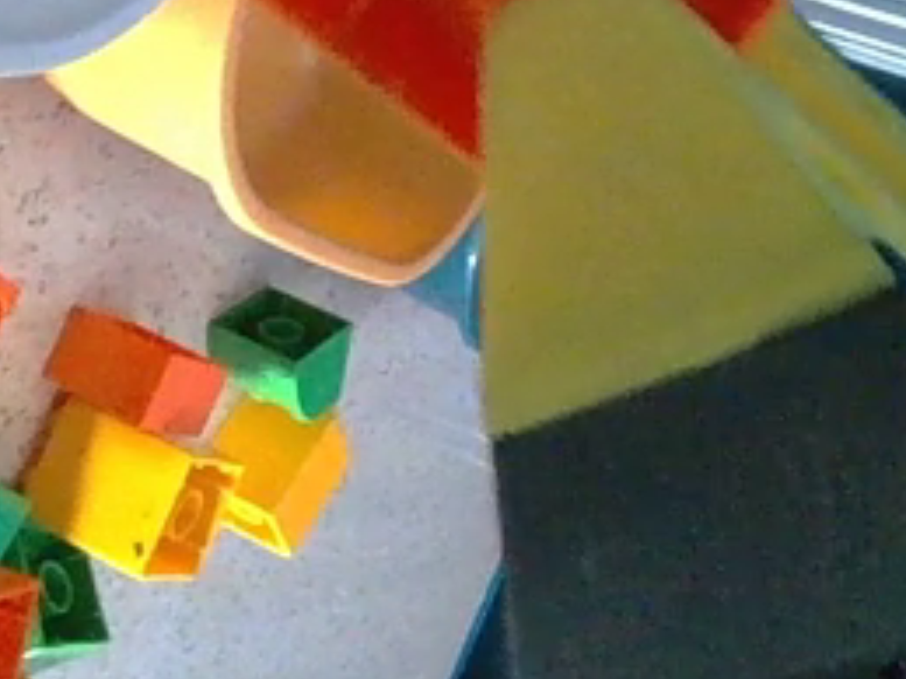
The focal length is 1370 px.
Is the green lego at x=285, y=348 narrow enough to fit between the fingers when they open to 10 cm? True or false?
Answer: true
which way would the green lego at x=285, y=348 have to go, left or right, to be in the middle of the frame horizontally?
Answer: right
